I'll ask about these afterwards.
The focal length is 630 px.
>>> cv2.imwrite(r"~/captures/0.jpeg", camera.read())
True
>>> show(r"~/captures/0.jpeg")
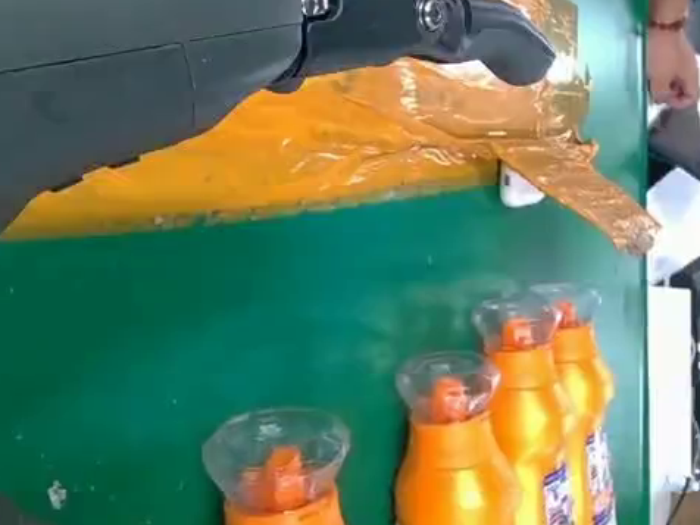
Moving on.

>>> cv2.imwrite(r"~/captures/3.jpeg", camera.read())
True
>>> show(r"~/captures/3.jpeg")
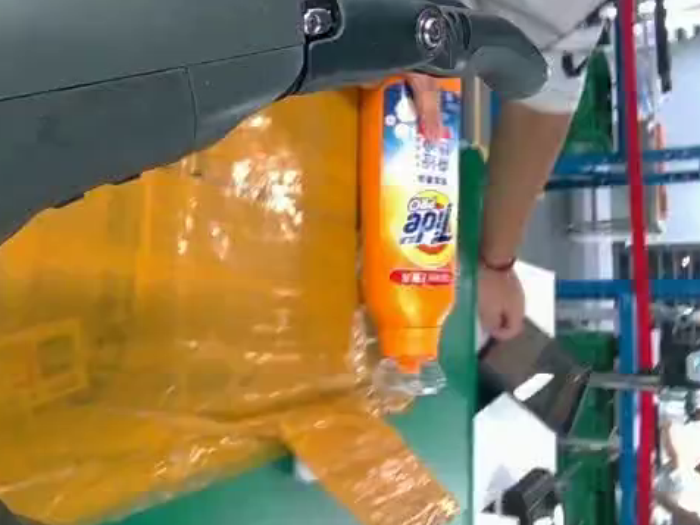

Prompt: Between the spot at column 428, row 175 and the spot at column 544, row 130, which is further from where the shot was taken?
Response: When the spot at column 544, row 130 and the spot at column 428, row 175 are compared by camera distance, the farther is the spot at column 544, row 130.

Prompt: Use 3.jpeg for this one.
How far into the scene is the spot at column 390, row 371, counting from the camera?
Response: The distance from the camera to the spot at column 390, row 371 is 56.0cm.

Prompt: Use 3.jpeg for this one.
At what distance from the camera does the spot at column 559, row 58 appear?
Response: The image puts the spot at column 559, row 58 at a depth of 63.5cm.

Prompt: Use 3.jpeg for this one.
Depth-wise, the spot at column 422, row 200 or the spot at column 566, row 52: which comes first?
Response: Of the two, the spot at column 422, row 200 and the spot at column 566, row 52, the one nearest the camera is the spot at column 422, row 200.

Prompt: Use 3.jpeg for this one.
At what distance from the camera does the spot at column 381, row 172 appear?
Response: The depth of the spot at column 381, row 172 is 47.8cm.

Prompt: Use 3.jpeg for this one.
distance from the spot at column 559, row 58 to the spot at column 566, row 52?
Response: In the real scene, the spot at column 559, row 58 and the spot at column 566, row 52 are separated by 1.0cm, point to point.

